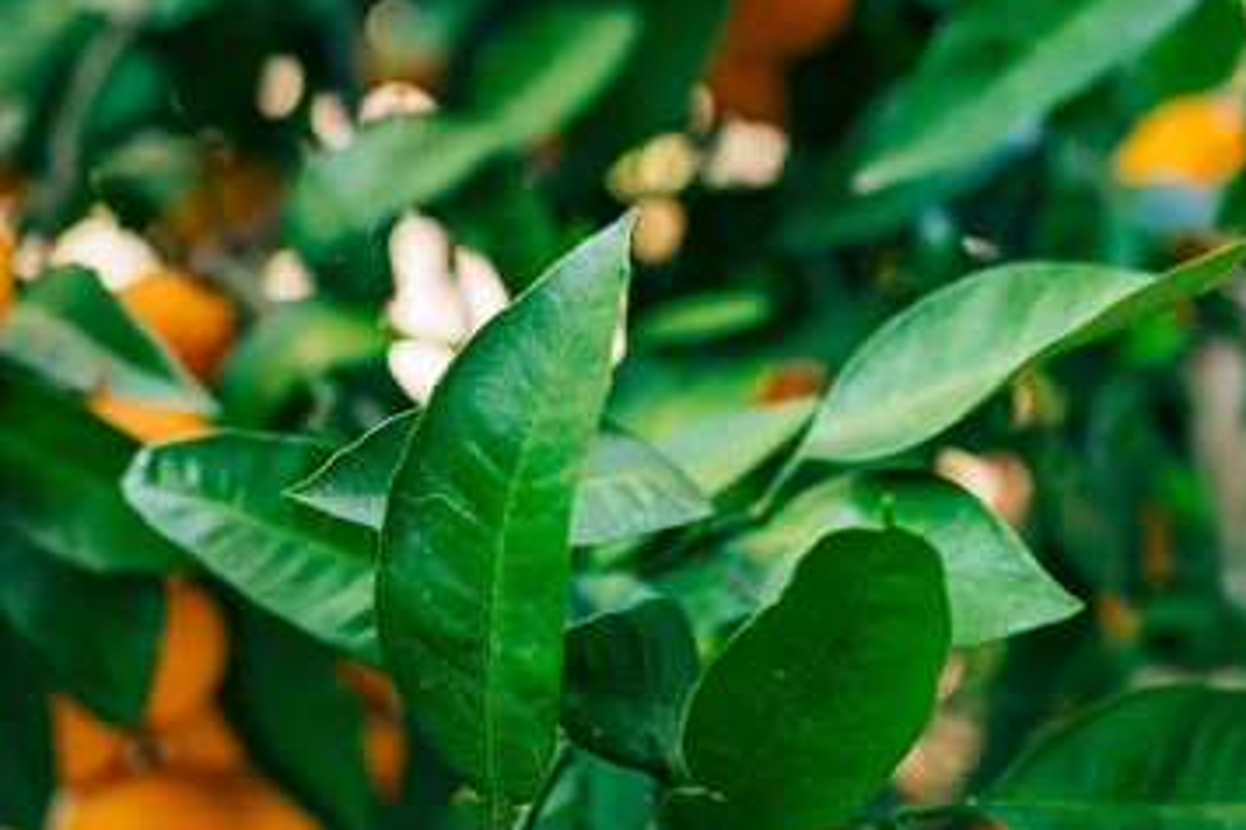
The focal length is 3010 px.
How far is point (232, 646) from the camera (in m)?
0.679
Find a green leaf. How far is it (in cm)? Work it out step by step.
Position in the image: (498, 527)
Endpoints: (470, 786), (589, 239)
Apparent size = sqrt((589 - 470)**2 + (786 - 239)**2) = 560 px
Physical size ~ 8.7 cm
Distance from the camera = focal length * physical size / apparent size = 3010 * 8.7 / 560 = 46.8 cm
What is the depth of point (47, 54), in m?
0.808
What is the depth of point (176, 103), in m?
0.859
